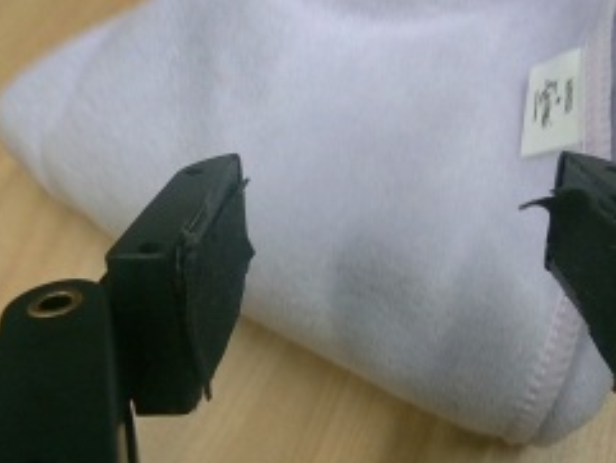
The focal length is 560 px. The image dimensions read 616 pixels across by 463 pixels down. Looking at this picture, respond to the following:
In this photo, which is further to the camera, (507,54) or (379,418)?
(507,54)

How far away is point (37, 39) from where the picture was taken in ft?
0.795

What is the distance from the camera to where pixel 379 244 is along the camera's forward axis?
0.526ft

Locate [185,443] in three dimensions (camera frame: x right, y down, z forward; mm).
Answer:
(-33, 58, 160)

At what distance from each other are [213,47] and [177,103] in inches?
1.20

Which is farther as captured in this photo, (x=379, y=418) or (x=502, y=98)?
(x=502, y=98)

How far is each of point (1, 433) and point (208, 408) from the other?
11.2 centimetres

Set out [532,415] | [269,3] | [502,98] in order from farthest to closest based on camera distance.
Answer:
[269,3] → [502,98] → [532,415]

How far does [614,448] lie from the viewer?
0.141 metres

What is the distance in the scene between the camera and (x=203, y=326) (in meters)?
0.081

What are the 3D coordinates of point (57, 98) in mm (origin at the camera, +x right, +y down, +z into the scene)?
(-86, -46, 197)

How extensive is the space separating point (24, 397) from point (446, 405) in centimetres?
10.9

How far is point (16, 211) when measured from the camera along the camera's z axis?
0.203 meters

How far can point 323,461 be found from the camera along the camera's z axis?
5.98 inches

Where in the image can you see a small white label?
(553, 101)

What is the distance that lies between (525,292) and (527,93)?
7.9 centimetres

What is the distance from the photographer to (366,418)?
0.155m

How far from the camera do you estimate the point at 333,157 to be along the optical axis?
18.1cm
